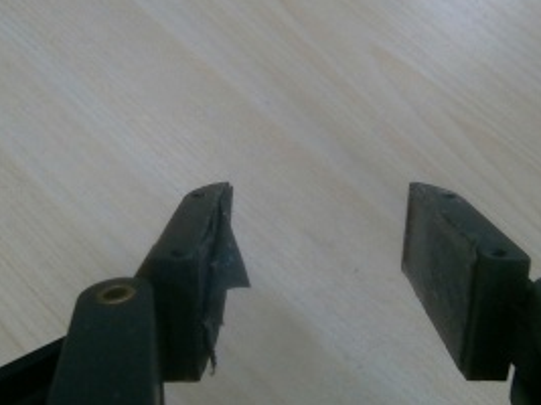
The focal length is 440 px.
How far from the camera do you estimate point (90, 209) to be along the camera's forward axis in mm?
156

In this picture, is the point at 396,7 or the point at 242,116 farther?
the point at 396,7

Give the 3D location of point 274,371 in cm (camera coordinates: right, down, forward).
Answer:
(0.1, 5.6, 14.9)

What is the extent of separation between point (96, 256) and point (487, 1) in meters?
0.213

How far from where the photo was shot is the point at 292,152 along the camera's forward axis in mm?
174

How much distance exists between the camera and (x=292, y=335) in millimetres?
153

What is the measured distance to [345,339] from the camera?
155 millimetres

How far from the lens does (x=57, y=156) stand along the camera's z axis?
160 millimetres

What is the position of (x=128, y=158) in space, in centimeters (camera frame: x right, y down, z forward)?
(-5.2, -1.6, 16.4)

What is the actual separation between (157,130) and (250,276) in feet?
0.216

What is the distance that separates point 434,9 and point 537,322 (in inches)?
7.23

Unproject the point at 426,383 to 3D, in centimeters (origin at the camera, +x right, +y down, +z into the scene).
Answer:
(5.4, 6.3, 15.4)

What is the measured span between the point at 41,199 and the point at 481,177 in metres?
0.170

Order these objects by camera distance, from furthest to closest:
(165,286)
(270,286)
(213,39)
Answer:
(213,39) → (270,286) → (165,286)

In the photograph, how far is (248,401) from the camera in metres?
0.145

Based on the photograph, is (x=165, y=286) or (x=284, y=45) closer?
(x=165, y=286)

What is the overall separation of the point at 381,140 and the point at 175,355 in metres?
0.133

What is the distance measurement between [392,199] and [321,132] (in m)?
0.039

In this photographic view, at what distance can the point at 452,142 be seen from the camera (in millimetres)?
185

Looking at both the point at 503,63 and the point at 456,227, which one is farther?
the point at 503,63

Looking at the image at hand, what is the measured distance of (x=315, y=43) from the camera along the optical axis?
0.191m

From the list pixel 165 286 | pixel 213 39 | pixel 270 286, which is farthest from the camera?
pixel 213 39

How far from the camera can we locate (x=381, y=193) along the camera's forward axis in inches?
6.84
